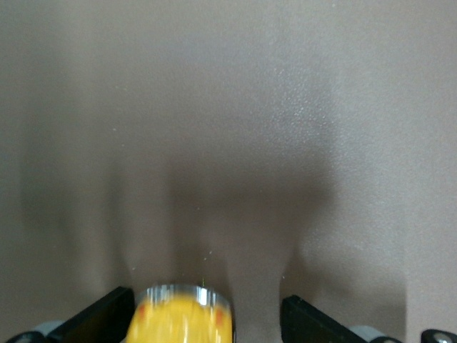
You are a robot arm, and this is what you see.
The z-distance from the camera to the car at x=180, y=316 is 4.2 in.
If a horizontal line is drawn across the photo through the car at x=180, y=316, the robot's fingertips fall above it.
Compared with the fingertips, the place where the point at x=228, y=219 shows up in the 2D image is higher.
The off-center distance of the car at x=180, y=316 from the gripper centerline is 0.4 in left.
